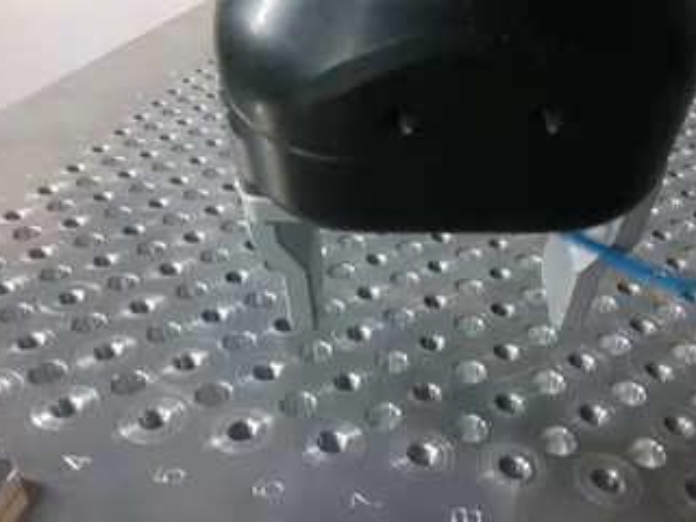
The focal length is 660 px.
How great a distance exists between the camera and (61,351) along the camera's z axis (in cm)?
16.9

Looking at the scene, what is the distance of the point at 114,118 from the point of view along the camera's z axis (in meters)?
0.31

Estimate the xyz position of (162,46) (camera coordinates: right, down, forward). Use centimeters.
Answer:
(-11.3, -13.1, 41.8)

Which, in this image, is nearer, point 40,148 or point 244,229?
point 244,229

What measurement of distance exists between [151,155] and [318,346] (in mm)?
142

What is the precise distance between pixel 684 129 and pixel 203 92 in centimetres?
24.8

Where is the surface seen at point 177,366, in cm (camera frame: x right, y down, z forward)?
(-4.2, 2.6, 16.5)

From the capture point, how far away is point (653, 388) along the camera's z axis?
0.539ft

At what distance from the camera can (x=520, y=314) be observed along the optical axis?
19.0 cm

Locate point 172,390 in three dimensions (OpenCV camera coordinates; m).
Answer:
(-0.041, 0.030, 0.158)

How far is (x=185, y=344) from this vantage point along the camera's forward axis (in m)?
0.17

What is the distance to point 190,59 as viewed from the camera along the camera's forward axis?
0.40 metres

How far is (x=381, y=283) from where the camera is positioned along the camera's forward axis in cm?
20.1

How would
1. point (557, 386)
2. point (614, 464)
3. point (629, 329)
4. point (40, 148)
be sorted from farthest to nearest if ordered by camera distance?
1. point (40, 148)
2. point (629, 329)
3. point (557, 386)
4. point (614, 464)

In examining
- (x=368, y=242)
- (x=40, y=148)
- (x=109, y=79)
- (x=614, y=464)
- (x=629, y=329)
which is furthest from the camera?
(x=109, y=79)

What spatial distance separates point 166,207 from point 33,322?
0.233 ft

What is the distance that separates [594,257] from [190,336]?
0.339ft

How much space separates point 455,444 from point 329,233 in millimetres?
99

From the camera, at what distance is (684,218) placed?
248mm

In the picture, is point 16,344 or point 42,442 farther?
point 16,344

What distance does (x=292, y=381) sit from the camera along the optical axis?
0.16 meters

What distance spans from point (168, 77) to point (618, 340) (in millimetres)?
281

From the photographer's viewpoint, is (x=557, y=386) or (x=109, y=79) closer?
(x=557, y=386)
